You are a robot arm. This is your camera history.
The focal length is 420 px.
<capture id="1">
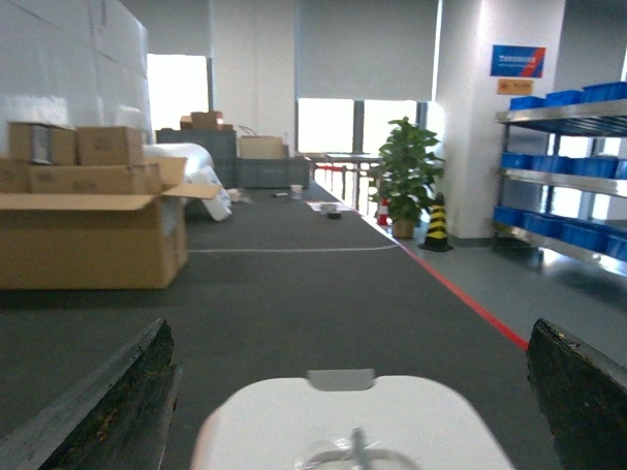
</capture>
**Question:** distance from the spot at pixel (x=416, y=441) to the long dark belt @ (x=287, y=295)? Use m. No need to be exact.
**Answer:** 0.75m

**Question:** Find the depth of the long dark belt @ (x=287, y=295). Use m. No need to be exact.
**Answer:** 1.06m

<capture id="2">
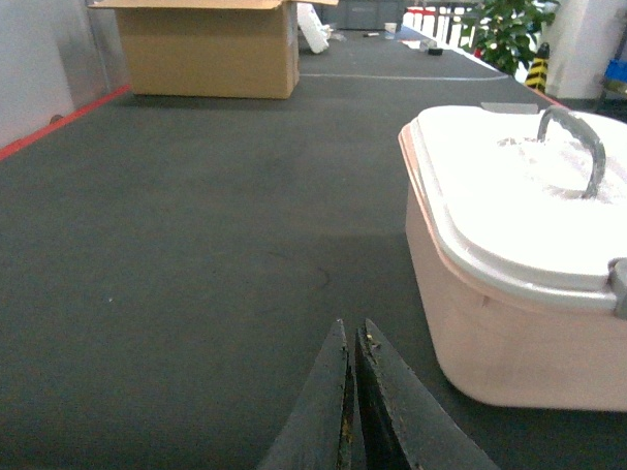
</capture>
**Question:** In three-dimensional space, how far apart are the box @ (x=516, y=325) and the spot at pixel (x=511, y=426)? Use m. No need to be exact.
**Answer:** 0.12m

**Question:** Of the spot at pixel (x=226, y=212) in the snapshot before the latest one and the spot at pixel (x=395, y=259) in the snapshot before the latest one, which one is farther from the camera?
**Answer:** The spot at pixel (x=226, y=212) in the snapshot before the latest one

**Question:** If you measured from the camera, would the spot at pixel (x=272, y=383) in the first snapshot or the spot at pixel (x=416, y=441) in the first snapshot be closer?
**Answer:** The spot at pixel (x=416, y=441) in the first snapshot

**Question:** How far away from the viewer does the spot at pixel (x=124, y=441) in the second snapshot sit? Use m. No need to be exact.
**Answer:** 0.32m

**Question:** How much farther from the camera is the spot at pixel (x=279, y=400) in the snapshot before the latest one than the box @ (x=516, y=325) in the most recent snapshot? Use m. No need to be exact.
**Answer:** 0.11m

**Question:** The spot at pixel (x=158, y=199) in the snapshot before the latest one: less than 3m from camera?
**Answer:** Yes

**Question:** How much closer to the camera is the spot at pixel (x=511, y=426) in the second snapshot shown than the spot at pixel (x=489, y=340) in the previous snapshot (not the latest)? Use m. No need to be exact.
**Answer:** 0.52m

